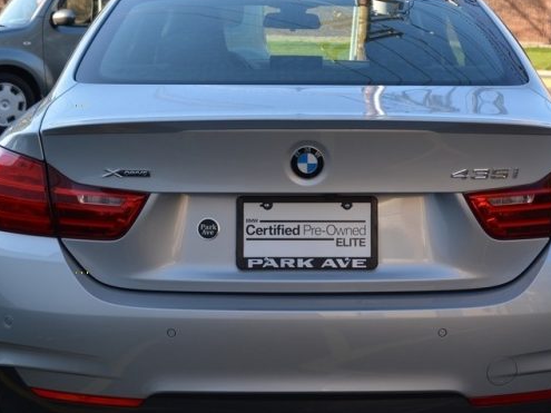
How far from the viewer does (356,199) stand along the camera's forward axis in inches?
124

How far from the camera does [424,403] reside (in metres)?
3.16

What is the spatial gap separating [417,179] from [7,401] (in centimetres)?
129

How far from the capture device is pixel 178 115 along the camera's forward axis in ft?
10.6

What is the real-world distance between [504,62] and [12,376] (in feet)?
6.30

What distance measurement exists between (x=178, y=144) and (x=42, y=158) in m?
0.40

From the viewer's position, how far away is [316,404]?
3.14 m

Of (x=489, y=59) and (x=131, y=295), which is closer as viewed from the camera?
(x=131, y=295)

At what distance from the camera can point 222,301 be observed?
3.13 metres

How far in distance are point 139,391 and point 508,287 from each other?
1.01 metres

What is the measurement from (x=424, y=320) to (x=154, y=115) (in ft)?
2.97

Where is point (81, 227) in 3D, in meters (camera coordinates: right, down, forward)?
(-0.52, 0.06, 3.22)

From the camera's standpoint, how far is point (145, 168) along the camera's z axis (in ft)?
10.3

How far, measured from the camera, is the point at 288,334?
309cm

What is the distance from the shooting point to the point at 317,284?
314 centimetres

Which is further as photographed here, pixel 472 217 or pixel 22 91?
pixel 22 91

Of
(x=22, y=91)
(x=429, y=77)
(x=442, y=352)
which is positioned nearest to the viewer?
(x=442, y=352)

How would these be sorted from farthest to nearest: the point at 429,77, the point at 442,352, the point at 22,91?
the point at 22,91
the point at 429,77
the point at 442,352

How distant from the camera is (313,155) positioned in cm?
312

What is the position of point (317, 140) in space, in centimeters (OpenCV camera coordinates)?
(11, -17, 312)

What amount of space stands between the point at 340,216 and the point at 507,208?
45cm

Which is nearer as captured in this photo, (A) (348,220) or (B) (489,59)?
(A) (348,220)

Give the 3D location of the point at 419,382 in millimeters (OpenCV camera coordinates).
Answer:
(374, 459, 3138)
